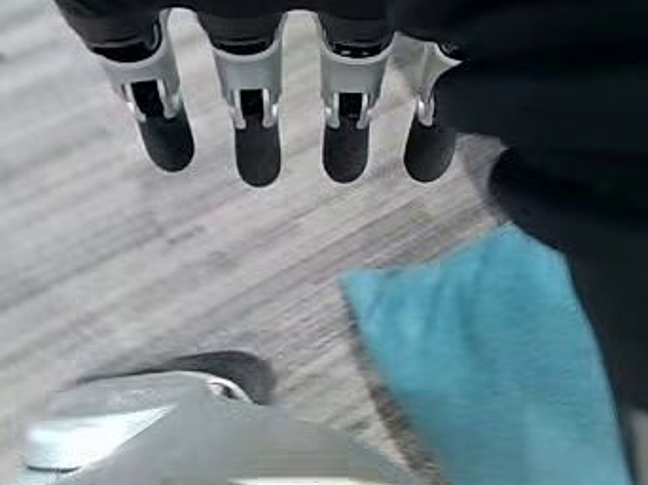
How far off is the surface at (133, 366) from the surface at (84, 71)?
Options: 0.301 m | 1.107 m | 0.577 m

0.301 m

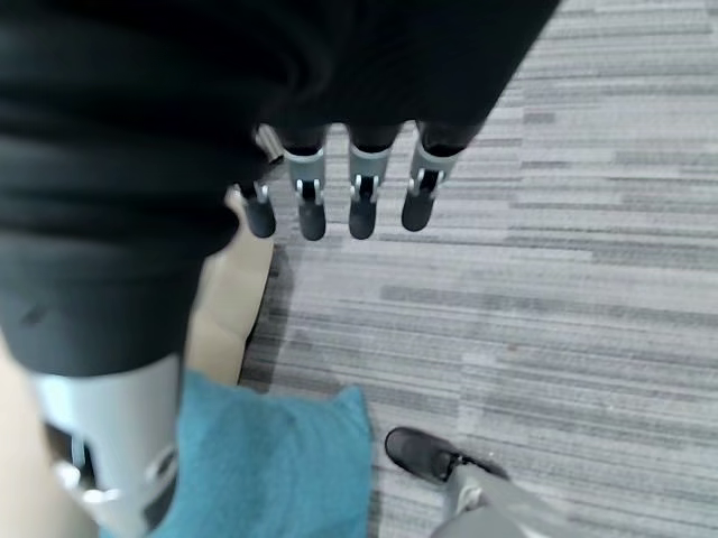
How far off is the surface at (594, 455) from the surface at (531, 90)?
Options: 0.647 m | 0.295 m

0.647 m

